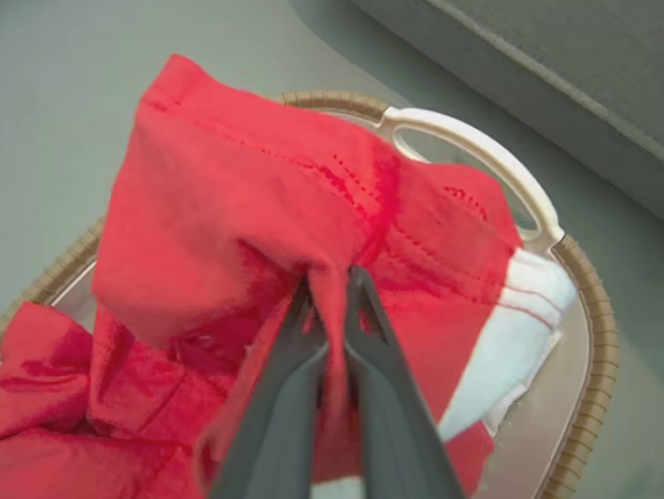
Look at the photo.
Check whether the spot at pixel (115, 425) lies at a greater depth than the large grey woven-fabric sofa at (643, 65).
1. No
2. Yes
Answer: 1
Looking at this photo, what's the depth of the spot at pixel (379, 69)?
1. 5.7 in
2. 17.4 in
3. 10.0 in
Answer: 2
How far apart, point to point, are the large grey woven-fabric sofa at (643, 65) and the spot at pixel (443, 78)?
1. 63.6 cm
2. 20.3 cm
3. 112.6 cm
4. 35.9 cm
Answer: 2
